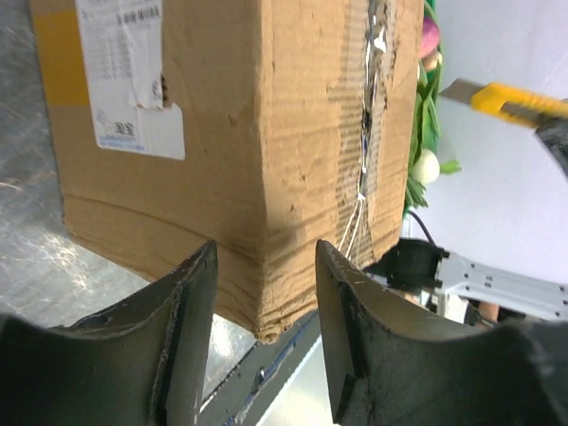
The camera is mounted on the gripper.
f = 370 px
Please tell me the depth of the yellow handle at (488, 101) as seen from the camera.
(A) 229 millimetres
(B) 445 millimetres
A
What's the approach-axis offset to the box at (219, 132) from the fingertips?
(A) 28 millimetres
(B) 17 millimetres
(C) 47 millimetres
A
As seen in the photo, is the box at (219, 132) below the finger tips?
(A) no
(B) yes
A
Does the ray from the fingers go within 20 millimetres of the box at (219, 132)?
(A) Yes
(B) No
B
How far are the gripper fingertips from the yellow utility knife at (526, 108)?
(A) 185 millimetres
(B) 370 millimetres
A
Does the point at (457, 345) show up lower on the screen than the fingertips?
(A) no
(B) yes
B
